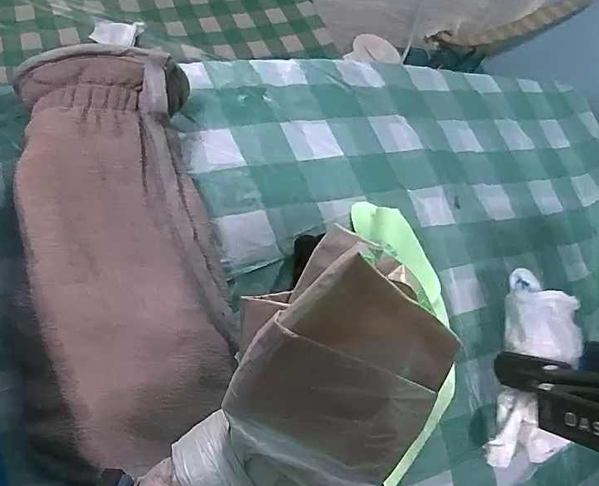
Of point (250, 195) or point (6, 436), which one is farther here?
point (250, 195)

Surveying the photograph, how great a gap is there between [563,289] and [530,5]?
1196mm

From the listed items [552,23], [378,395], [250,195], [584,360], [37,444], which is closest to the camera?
[378,395]

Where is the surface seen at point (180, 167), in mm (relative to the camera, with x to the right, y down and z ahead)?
(-58, -38, 246)

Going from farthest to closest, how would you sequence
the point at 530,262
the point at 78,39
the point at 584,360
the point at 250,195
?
the point at 78,39 > the point at 530,262 > the point at 250,195 > the point at 584,360

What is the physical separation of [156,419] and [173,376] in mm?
20

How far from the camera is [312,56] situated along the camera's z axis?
2.730 feet

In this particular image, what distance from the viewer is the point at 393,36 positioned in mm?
1261

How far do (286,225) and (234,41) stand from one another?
0.612 metres

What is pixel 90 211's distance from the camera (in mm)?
205

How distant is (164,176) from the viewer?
0.751ft

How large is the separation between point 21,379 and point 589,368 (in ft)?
0.929

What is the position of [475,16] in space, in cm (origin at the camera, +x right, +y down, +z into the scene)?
(48.9, -63.9, 124.4)

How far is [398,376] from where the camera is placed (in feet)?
0.317

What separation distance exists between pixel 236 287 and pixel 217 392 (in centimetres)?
6.7

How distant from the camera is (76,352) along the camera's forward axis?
189 mm

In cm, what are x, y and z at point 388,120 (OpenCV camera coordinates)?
(6.5, -9.0, 35.9)

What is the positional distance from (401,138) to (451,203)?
5.8 centimetres

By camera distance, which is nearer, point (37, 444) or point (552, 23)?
point (37, 444)

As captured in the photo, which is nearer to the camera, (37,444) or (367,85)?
(37,444)

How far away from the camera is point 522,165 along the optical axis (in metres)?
0.403

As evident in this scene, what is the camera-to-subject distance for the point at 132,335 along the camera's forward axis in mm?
203

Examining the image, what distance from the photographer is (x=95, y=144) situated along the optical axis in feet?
0.688
